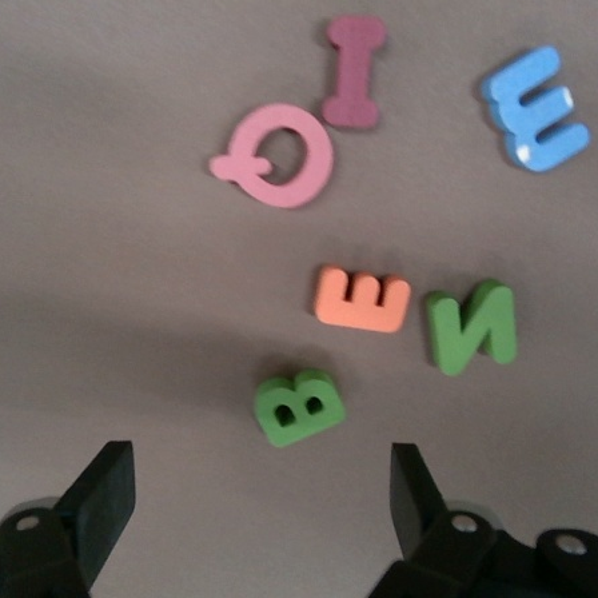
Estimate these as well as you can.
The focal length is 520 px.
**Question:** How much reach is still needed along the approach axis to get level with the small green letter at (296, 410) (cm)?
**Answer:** Around 3.2 cm

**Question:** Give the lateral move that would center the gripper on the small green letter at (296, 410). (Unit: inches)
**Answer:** Right by 0.5 in

